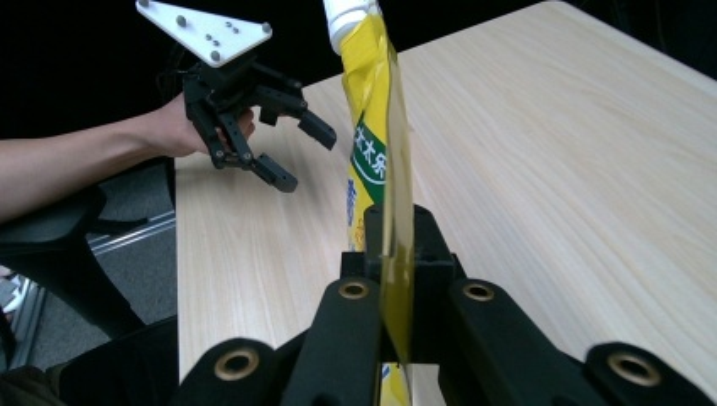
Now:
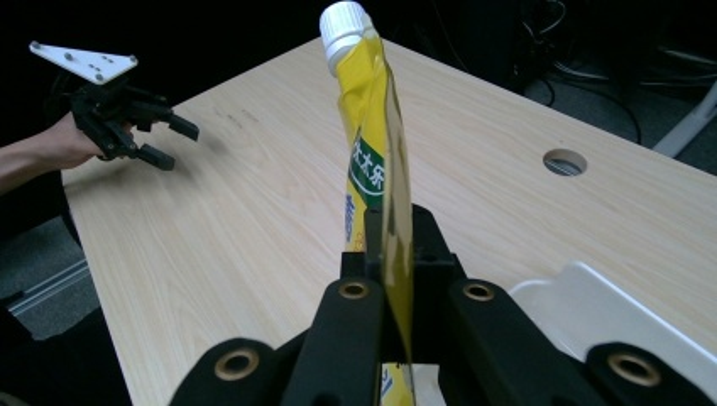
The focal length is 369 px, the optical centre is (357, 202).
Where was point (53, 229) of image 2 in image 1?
hidden
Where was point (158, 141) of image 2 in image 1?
[285, 136]
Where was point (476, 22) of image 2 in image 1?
out of view
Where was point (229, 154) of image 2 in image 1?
hidden
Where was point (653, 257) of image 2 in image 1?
out of view
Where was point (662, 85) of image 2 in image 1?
out of view
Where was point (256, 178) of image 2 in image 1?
hidden
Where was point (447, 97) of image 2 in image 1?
out of view
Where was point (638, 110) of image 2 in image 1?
out of view
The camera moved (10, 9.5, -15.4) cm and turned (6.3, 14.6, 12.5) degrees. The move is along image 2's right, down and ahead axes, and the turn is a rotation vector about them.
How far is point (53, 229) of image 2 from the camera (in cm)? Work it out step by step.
Match in image 1: hidden, so can't triangulate
Estimated depth ≈ 146.1 cm
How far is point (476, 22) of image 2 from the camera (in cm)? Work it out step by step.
Match in image 1: out of view, so can't triangulate
Estimated depth ≈ 141.0 cm
